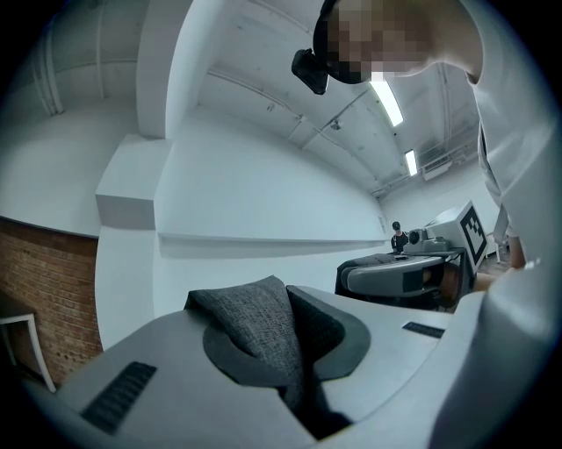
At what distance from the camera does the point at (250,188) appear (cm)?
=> 133.1 cm
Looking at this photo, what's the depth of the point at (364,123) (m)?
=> 1.966 m
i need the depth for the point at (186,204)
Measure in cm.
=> 91.3 cm
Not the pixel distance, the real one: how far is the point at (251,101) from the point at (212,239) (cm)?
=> 189.9 cm
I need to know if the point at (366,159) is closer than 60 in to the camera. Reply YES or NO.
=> NO
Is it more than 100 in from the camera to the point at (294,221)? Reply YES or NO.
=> NO
